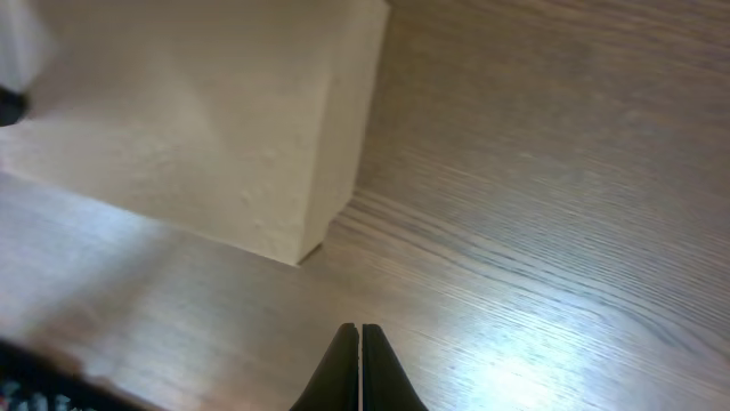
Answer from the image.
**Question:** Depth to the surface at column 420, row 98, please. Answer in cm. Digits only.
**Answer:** 25.4

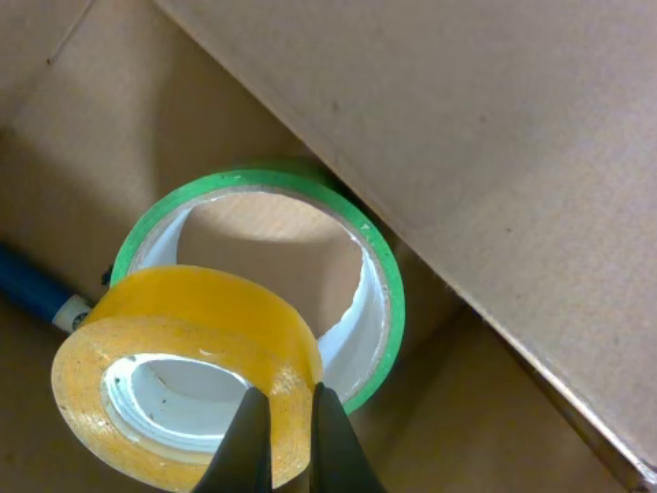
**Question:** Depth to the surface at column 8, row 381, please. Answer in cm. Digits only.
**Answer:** 15.3

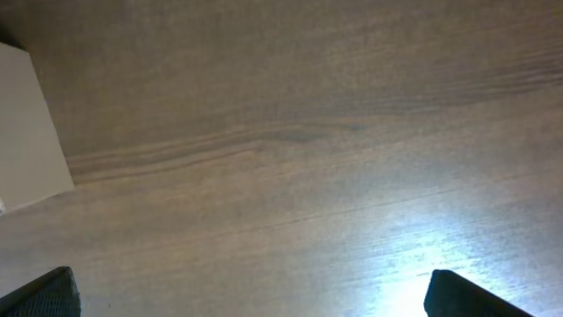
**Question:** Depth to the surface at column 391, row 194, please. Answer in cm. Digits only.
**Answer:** 35.7

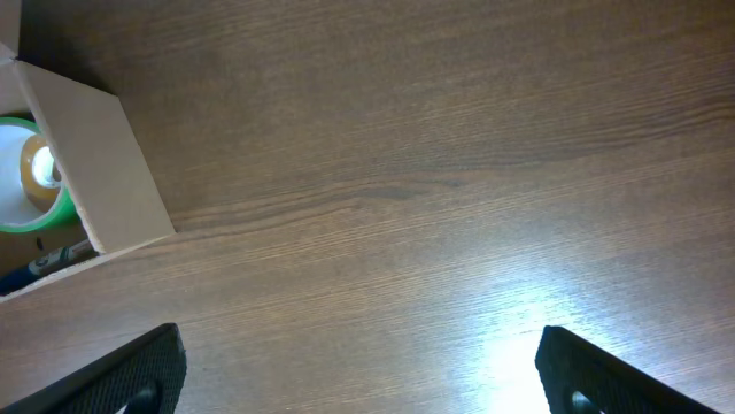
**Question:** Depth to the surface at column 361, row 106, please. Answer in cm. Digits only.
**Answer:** 34.2

